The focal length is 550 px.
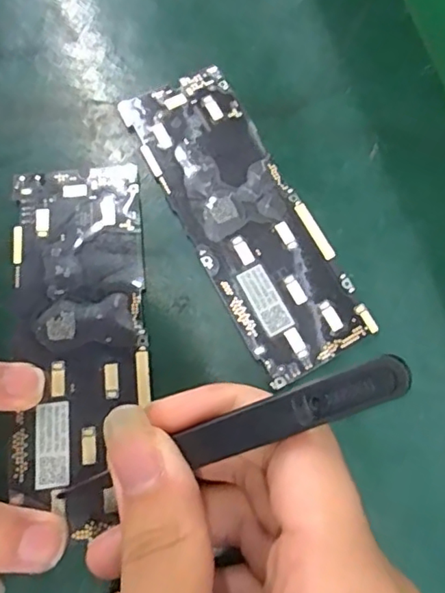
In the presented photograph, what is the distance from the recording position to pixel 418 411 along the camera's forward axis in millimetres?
193

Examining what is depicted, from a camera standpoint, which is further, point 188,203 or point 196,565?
point 188,203

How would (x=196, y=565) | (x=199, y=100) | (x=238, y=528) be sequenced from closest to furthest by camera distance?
(x=196, y=565), (x=238, y=528), (x=199, y=100)

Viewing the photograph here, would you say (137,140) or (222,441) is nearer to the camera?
(222,441)

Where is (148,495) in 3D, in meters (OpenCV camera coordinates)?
(-0.018, 0.048, 0.145)

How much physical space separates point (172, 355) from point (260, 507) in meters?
0.06

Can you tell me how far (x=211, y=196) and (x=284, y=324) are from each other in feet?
0.18

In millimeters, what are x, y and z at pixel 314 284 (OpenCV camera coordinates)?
(34, -6, 201)

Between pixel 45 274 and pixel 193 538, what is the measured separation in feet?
0.34

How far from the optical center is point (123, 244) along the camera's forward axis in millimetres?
203

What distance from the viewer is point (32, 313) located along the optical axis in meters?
0.20

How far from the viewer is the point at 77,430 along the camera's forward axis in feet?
0.61

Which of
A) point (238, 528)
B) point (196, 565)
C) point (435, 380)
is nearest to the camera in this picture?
point (196, 565)

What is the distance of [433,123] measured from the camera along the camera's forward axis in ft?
0.71

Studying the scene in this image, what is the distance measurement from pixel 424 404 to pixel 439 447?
0.01 metres

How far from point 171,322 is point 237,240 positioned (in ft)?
0.13

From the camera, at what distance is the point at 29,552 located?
0.17 meters

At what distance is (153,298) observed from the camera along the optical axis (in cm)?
20.0

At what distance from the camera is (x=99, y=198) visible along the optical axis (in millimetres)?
206

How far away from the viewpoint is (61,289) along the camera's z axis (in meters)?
0.20

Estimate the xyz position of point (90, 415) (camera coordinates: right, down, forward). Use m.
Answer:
(-0.043, 0.038, 0.188)

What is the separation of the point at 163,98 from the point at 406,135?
0.332 feet

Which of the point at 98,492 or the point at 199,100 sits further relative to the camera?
the point at 199,100
